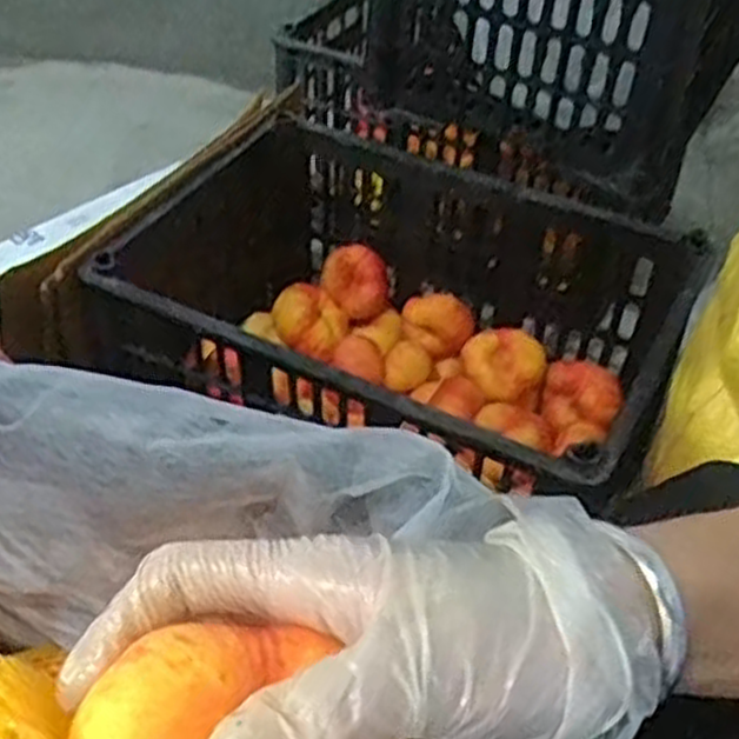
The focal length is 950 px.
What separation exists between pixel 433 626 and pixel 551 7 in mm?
849

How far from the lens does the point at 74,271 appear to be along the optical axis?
867 millimetres

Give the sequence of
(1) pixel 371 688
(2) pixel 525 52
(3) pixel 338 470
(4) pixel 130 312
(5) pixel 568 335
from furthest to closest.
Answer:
(5) pixel 568 335
(2) pixel 525 52
(4) pixel 130 312
(3) pixel 338 470
(1) pixel 371 688

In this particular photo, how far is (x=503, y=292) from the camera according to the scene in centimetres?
112.4

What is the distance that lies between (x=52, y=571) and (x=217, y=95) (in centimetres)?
150.0

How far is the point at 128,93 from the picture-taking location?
178.5cm

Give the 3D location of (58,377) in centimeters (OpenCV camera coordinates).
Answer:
(-13.9, 0.3, 41.8)

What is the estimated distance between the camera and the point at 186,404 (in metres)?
0.401

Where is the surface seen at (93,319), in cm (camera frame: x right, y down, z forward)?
(-25.9, -4.7, 88.3)

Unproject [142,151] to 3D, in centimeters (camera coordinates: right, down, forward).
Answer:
(-39.0, -37.6, 163.1)

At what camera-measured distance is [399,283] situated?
1181 millimetres

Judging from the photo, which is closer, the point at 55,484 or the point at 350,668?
the point at 350,668

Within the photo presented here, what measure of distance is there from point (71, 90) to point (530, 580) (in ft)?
5.853

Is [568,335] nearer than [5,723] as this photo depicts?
No

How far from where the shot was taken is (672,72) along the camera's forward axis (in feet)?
3.299

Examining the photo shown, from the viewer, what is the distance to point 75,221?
1.466 metres

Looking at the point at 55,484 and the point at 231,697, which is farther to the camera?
the point at 55,484

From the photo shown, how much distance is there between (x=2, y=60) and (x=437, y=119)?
1139mm

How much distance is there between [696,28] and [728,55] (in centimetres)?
8.0

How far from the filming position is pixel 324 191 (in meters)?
1.137

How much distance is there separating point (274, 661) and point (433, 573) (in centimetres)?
4.6

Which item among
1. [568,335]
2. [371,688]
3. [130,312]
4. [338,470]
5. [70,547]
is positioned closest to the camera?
[371,688]

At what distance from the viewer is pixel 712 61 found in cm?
102.1
